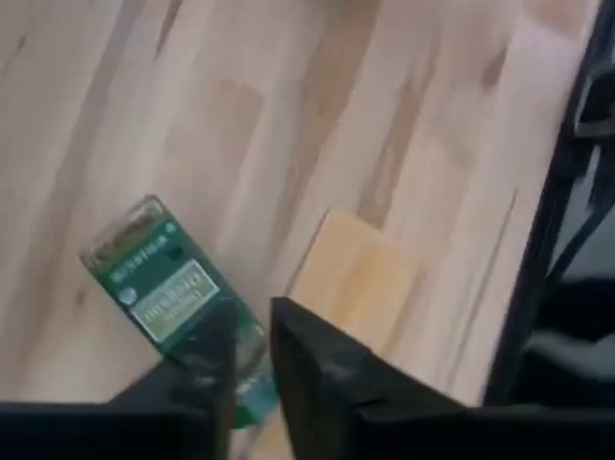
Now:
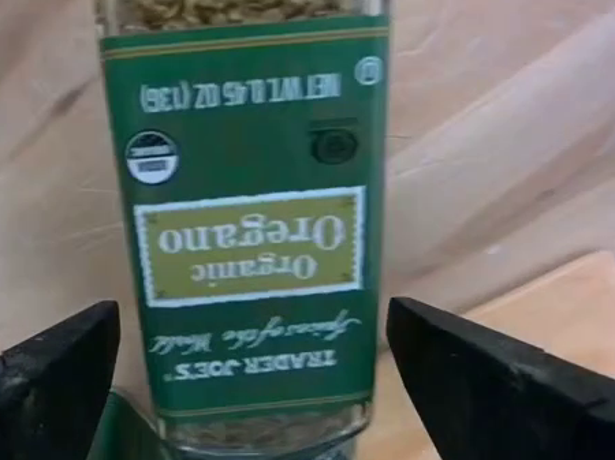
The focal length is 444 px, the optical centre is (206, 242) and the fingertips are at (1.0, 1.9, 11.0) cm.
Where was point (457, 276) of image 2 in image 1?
[281, 264]
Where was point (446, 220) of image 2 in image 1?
[259, 244]
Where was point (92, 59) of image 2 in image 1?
[80, 275]
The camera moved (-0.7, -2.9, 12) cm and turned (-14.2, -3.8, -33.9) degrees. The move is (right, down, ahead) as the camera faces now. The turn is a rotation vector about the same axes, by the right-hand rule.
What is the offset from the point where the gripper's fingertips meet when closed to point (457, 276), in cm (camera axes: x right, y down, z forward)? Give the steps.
Match in image 1: (281, 264)
Lens distortion: small
Corrected for the turn = (281, 264) rotated by (14.2, 3.8, 33.9) degrees = (317, 207)
Parallax in x = 317 - 457 = -140 px
Pixels from centre = 317 - 206 = 111 px
Depth = (focal length * move right - pixels from centre * move ahead) / parallax = (444 * (-0.7) - 111 * 12) / (-140) = (-310.8 - 1332) / (-140) = -1642.8 / (-140) = 11.7 cm
Right of the camera = (x - centre x) * depth / focal length = (457 - 206) * 11.7 / 444 = 6.6 cm
Down from the camera = (y - centre y) * depth / focal length = (276 - 242) * 11.7 / 444 = 0.9 cm
Offset = (right, down, depth) - fingertips = (6.6, 0.9, 11.7) - (1.0, 1.9, 11.0) = (5.6, -1.0, 0.7) cm
Would the fingertips close on that exact spot? no
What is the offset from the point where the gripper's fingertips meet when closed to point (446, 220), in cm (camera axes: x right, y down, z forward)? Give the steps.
Match in image 1: (259, 244)
Lens distortion: small
Corrected for the turn = (259, 244) rotated by (14.2, 3.8, 33.9) degrees = (311, 177)
Parallax in x = 311 - 446 = -135 px
Pixels from centre = 311 - 206 = 105 px
Depth = (focal length * move right - pixels from centre * move ahead) / parallax = (444 * (-0.7) - 105 * 12) / (-135) = (-310.8 - 1260) / (-135) = -1570.8 / (-135) = 11.6 cm
Right of the camera = (x - centre x) * depth / focal length = (446 - 206) * 11.6 / 444 = 6.3 cm
Down from the camera = (y - centre y) * depth / focal length = (220 - 242) * 11.6 / 444 = -0.6 cm
Offset = (right, down, depth) - fingertips = (6.3, -0.6, 11.6) - (1.0, 1.9, 11.0) = (5.3, -2.5, 0.6) cm
Would the fingertips close on that exact spot? no
